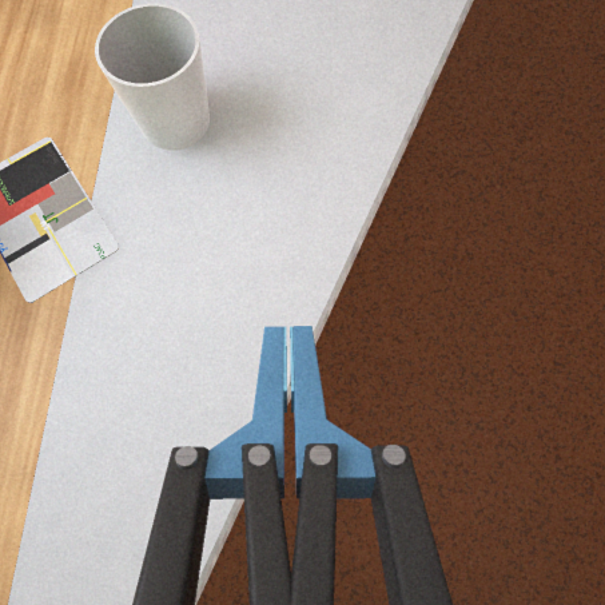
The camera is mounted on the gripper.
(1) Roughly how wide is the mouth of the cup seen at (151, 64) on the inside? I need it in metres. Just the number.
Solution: 0.046
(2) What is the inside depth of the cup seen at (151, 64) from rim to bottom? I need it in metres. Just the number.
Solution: 0.052
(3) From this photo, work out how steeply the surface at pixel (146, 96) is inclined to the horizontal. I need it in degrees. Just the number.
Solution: 85
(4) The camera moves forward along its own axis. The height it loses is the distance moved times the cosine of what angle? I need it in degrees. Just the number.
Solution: 17
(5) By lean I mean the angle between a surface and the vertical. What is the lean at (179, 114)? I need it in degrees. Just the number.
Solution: 5
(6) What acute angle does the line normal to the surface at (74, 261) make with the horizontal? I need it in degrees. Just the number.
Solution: 90
